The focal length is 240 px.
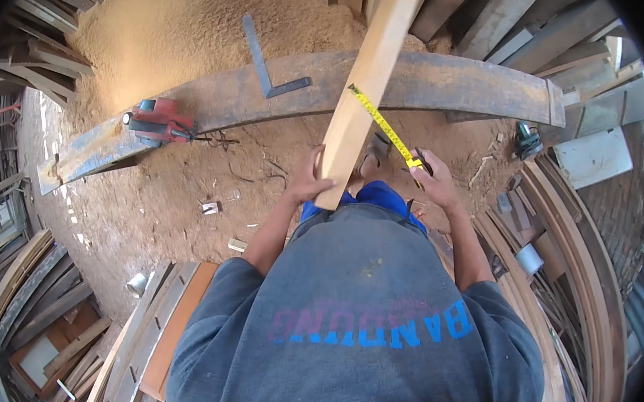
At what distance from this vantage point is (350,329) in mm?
210

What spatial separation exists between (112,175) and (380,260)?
2.087m

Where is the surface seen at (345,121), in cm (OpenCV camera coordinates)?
(5.6, -18.7, 53.8)

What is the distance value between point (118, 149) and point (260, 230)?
2.375 ft

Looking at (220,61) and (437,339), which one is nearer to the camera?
(437,339)

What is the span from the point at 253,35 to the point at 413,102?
503 millimetres

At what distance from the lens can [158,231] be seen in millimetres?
1488

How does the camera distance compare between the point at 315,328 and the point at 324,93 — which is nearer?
the point at 315,328

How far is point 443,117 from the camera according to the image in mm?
1158

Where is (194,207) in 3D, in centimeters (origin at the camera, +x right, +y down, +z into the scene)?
(-85.3, 3.5, 143.3)

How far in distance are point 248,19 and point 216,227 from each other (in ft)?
4.093

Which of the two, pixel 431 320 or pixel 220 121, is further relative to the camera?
pixel 220 121

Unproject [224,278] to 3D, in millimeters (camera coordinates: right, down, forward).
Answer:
(-152, 120, 334)

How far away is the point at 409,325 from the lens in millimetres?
208

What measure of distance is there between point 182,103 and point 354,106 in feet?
1.736

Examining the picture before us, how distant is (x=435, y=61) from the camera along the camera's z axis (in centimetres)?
56.3

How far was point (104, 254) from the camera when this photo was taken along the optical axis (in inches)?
63.24

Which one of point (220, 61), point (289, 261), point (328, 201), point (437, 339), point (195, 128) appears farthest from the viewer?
point (220, 61)

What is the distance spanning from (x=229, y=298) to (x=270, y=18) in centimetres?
91.8

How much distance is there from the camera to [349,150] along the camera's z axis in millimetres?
537

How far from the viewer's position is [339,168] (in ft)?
1.788

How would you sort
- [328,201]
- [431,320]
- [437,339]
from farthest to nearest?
[328,201]
[431,320]
[437,339]

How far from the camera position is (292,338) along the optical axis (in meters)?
0.200
